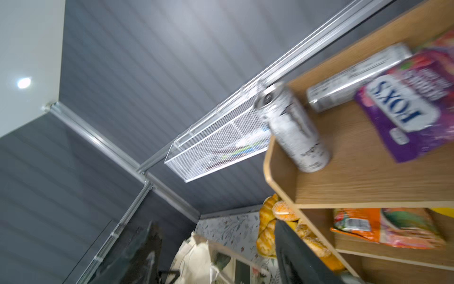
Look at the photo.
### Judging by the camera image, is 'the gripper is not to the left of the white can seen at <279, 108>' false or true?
false

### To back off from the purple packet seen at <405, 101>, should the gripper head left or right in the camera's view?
left

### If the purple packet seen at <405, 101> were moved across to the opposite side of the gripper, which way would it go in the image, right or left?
left

